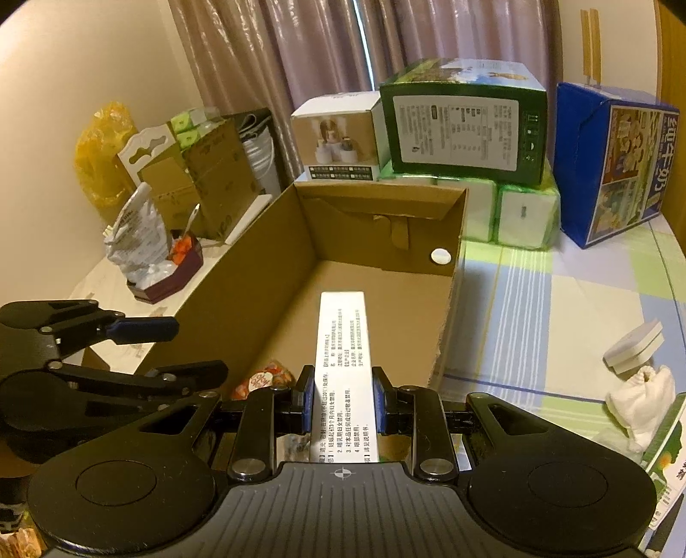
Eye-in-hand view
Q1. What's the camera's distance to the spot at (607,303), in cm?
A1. Roughly 30.4 cm

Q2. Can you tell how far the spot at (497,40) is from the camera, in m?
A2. Roughly 0.852 m

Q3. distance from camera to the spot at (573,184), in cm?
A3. Roughly 34.1 cm

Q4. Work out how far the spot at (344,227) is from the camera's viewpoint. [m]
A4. Roughly 0.397 m

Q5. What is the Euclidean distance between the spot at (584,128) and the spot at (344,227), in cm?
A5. Roughly 34.8 cm

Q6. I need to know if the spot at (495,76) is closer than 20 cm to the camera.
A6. Nope

